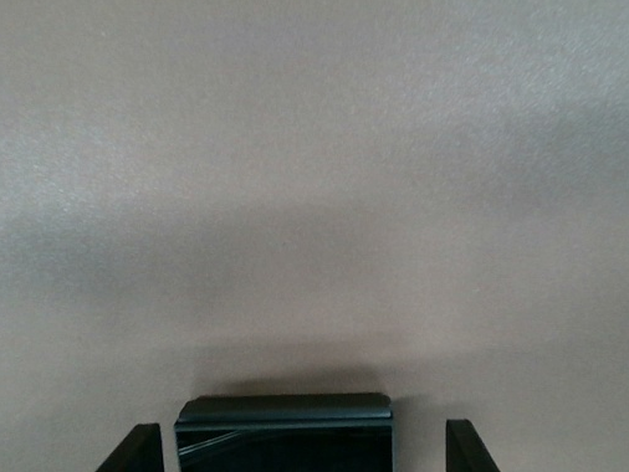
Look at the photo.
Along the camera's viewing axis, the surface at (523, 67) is 14.8 centimetres out.
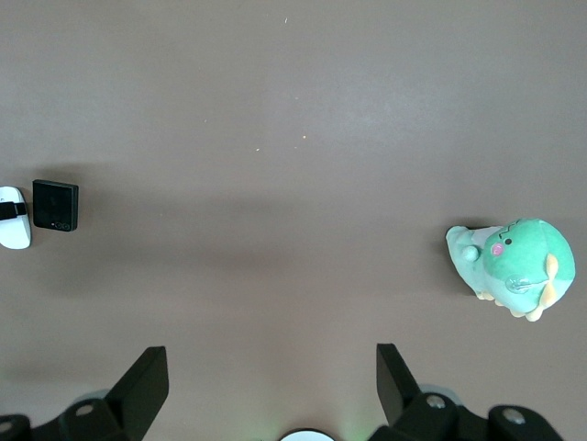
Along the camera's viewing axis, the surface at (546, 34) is 53.6 centimetres out.
